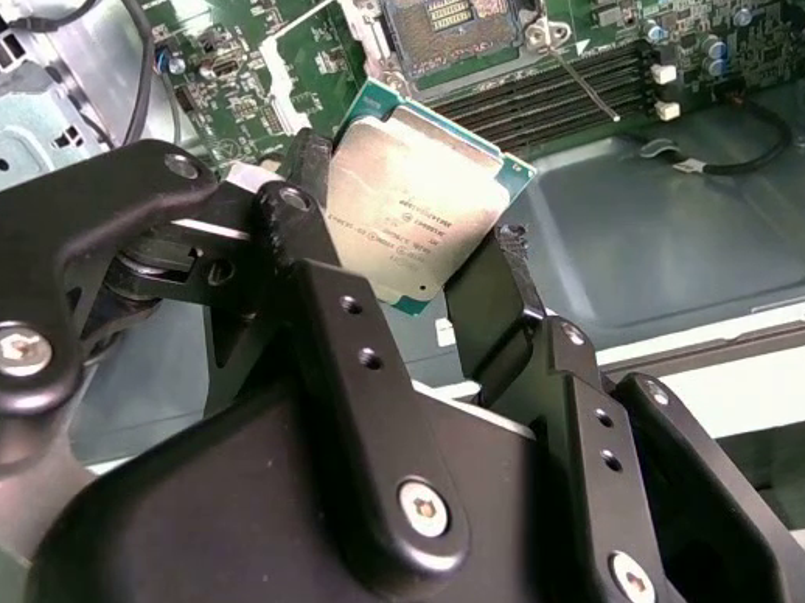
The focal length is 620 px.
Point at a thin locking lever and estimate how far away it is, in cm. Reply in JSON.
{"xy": [591, 94], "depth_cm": 30.8}
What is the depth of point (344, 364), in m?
0.076
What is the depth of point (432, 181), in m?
0.144
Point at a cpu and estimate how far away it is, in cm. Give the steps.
Position in the image: (412, 205)
Edges: (329, 161), (477, 245)
Apparent span = √((477 - 329)² + (245 - 161)²) = 170 px
Real span ≈ 4.1 cm
Distance from the camera = focal length · real span / apparent span = 620 · 4.1 / 170 = 15.0 cm
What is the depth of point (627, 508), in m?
0.079
